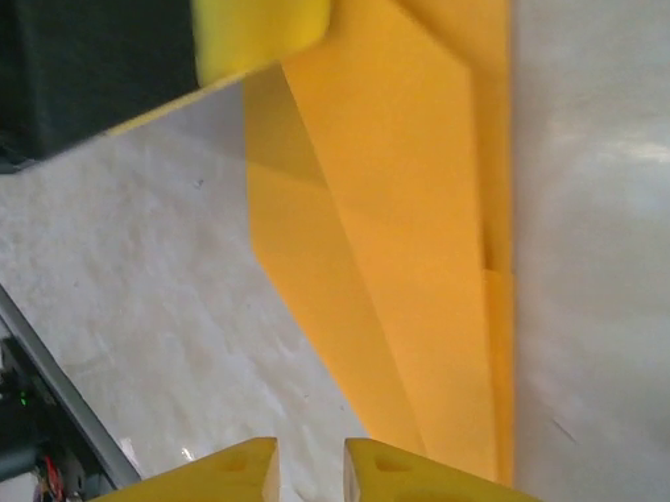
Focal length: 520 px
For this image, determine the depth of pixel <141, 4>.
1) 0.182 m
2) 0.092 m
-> 2
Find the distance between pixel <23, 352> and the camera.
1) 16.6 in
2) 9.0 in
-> 1
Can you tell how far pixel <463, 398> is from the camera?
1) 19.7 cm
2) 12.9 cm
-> 2
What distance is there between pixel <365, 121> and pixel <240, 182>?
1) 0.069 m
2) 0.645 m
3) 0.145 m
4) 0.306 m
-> 1
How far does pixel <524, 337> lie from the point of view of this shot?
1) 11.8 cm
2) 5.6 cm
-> 1
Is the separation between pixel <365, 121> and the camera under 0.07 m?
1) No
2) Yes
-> 1
